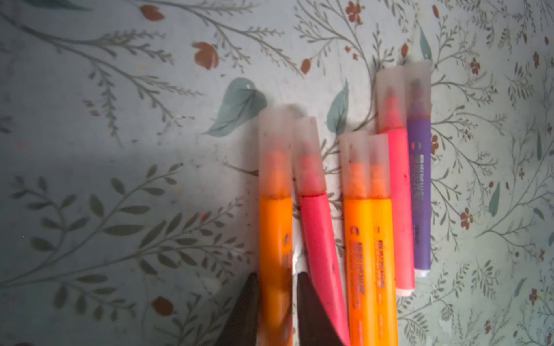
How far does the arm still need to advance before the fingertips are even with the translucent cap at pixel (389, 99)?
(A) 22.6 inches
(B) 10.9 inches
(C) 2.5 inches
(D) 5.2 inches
C
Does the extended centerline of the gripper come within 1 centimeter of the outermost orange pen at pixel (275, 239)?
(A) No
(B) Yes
A
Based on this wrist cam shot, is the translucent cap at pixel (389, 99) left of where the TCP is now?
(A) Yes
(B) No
B
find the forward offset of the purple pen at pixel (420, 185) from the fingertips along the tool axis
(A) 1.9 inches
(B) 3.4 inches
A
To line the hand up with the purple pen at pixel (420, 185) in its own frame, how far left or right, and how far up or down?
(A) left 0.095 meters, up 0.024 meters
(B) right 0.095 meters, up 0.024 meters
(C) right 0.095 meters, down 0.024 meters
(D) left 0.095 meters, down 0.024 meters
B
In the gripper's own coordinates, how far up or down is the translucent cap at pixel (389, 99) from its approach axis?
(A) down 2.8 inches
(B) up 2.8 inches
B
